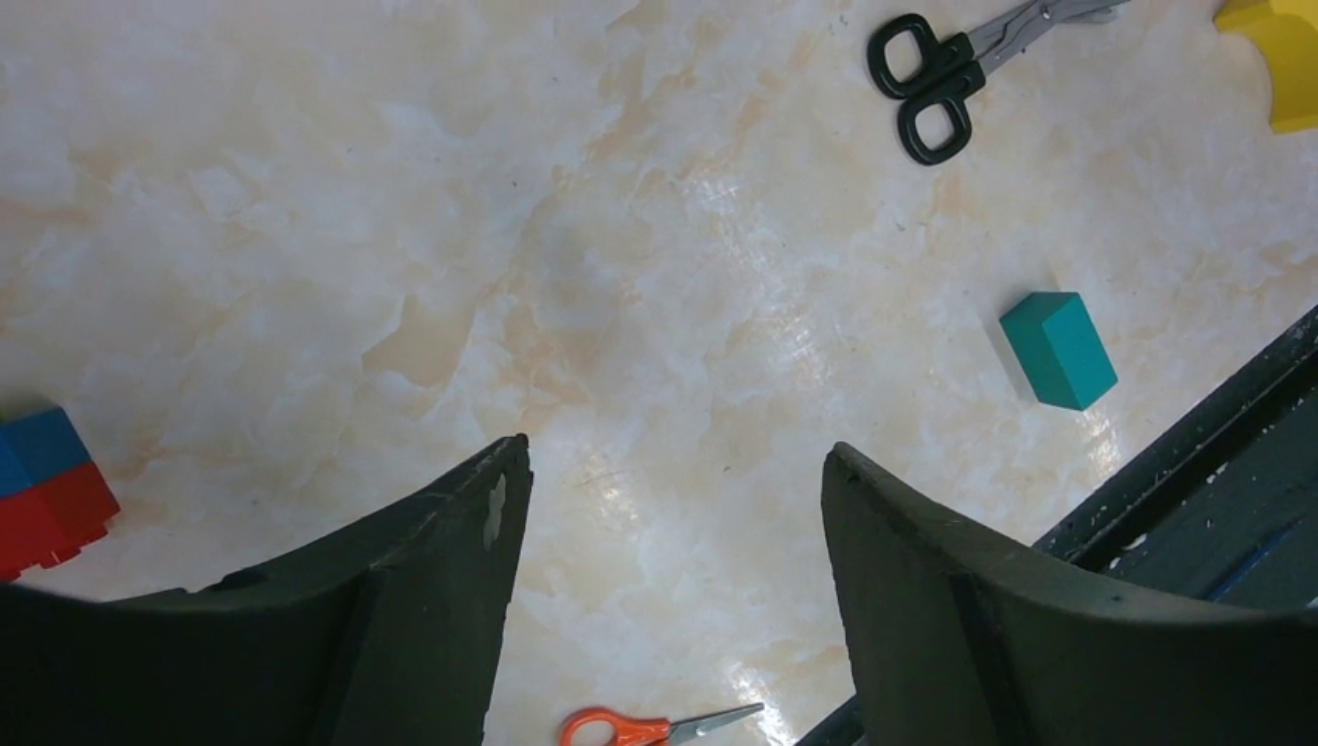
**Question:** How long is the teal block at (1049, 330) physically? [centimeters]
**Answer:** 5.6 centimeters

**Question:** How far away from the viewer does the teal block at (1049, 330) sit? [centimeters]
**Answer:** 29.4 centimeters

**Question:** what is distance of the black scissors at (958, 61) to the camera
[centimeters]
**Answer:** 28.6 centimeters

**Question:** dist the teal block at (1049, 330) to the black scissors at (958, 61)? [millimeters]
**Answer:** 123 millimeters

